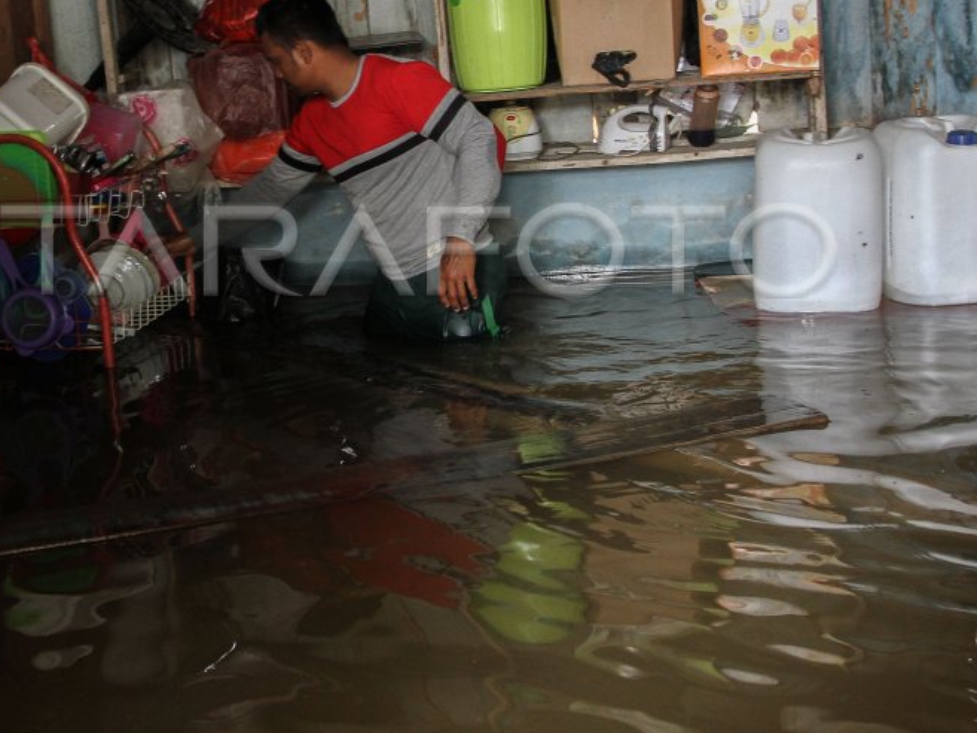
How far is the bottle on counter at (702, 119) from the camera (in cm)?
588.7
